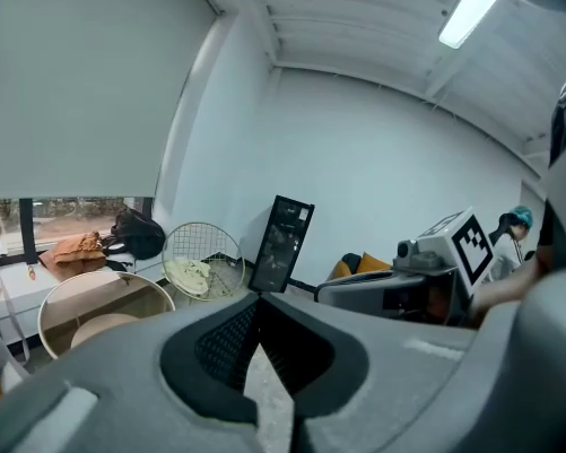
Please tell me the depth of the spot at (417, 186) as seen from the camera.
1.80 meters
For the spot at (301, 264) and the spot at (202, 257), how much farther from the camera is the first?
0.35 meters
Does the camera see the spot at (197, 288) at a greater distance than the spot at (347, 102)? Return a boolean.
false
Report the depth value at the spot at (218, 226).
1.92 meters
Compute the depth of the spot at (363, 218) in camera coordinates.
1.95 meters
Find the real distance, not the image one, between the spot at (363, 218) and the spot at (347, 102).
1.45 meters
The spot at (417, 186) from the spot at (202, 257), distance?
2.67 meters
